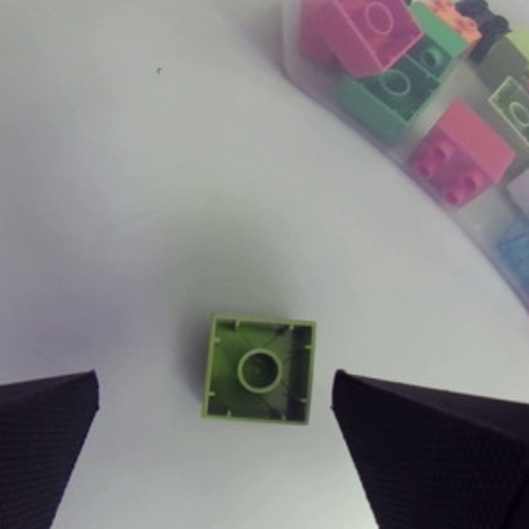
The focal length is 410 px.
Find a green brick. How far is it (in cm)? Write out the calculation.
Location: (259, 368)
Opposite edges: (206, 365), (311, 373)
Span in pixels = sqrt((311 - 206)**2 + (373 - 365)**2) = 105 px
True span ~ 3.2 cm
Distance from the camera = focal length * true span / span in pixels = 410 * 3.2 / 105 = 12.5 cm
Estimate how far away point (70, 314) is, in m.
0.14
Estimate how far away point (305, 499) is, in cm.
12.8
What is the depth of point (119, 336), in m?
0.14
